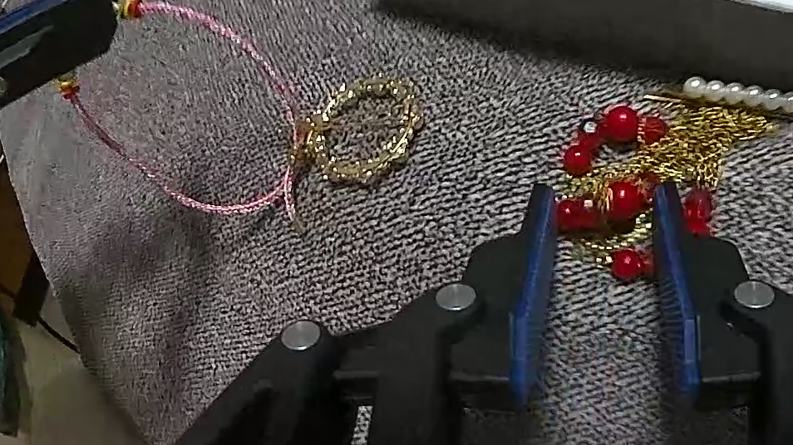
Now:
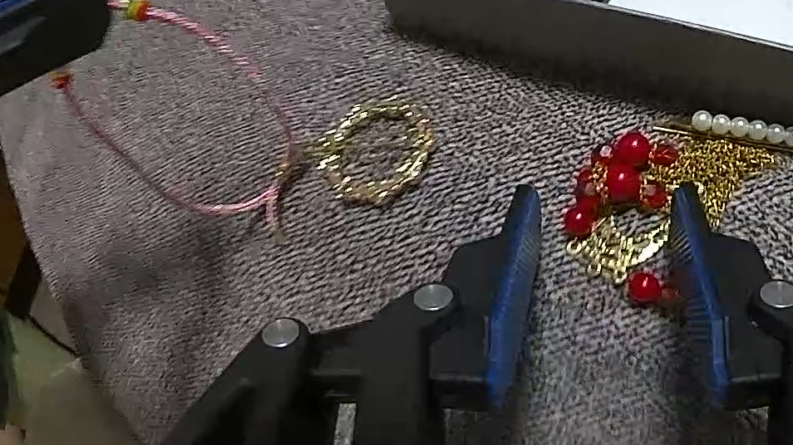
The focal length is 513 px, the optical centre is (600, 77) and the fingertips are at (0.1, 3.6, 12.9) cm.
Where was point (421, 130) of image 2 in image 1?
[408, 107]
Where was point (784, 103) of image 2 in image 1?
[781, 68]
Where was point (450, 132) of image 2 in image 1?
[436, 108]
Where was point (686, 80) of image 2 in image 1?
[678, 46]
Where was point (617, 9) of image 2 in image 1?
out of view
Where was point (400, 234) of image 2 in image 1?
[387, 214]
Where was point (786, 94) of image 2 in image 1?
[783, 58]
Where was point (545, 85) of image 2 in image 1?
[534, 57]
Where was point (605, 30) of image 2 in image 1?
out of view
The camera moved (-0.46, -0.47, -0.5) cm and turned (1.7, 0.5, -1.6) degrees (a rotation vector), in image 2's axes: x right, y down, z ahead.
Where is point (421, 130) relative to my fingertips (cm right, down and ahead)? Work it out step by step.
Same point in image 1: (408, 107)
Lens distortion: too large to triangulate
Depth by eye ≈ 15.6 cm
Right of the camera ≈ -5.7 cm
Down from the camera ≈ 1.7 cm
From the fingertips = (right, down, depth) − fingertips = (-5.7, 1.7, 15.6) − (0.1, 3.6, 12.9) = (-5.8, -1.9, 2.7) cm
Between the fingers? no
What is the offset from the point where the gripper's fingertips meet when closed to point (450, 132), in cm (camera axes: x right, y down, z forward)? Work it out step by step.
Same point in image 1: (436, 108)
Lens distortion: small
Corrected for the turn = (436, 108) rotated by (-1.7, -0.5, 1.6) degrees = (430, 119)
Disparity in x = 430 − 450 = -20 px
Pixels from centre = 430 − 600 = -170 px
Depth = (focal length × move right − pixels from centre × move ahead) ÷ disparity = (513 × (-0.46) − (-170) × (-0.5)) ÷ (-20) = (-235.98 − 85) ÷ (-20) = -320.98 ÷ (-20) = 16.0 cm
Right of the camera ≈ -4.9 cm
Down from the camera ≈ 1.8 cm
From the fingertips = (right, down, depth) − fingertips = (-4.9, 1.8, 16.0) − (0.1, 3.6, 12.9) = (-5.0, -1.8, 3.1) cm
Between the fingers? no
